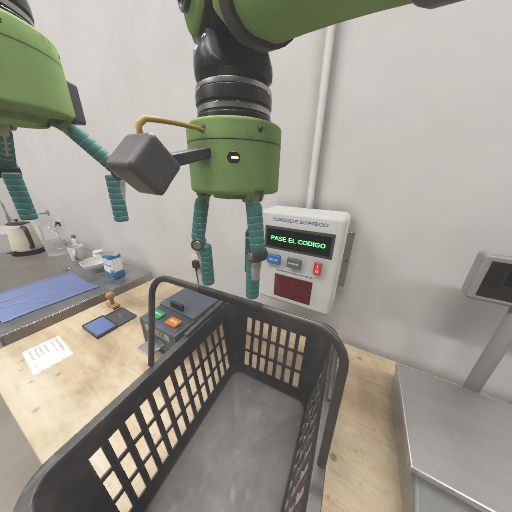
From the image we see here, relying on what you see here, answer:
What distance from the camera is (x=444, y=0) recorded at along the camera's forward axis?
0.058 m

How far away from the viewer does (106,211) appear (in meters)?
1.216

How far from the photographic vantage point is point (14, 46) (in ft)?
0.424

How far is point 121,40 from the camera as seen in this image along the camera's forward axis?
757mm

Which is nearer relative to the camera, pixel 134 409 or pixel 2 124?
pixel 2 124

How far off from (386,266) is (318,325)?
477mm

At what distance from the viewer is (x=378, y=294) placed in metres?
0.598

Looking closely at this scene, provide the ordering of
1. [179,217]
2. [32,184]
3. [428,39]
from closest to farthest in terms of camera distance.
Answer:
1. [428,39]
2. [179,217]
3. [32,184]

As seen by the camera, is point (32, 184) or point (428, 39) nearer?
point (428, 39)

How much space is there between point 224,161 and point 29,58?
0.493 ft

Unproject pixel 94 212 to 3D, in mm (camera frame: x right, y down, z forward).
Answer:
(-1069, -288, 1293)

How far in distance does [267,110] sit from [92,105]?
1304mm

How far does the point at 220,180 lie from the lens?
0.496 feet

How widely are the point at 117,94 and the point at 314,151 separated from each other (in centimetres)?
93.3

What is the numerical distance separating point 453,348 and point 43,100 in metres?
0.899

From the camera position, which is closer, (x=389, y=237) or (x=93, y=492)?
(x=93, y=492)

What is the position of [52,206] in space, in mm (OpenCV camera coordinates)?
(-1668, -406, 1601)

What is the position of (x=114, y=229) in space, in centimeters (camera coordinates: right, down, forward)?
(-89.7, -16.8, 123.8)

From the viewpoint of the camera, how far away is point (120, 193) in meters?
0.207

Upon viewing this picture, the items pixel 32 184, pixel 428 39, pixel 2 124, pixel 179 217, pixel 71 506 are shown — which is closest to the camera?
pixel 2 124

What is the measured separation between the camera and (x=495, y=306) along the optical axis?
477mm

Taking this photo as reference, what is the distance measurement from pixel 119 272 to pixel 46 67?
114.0 cm

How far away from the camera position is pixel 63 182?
1372 millimetres
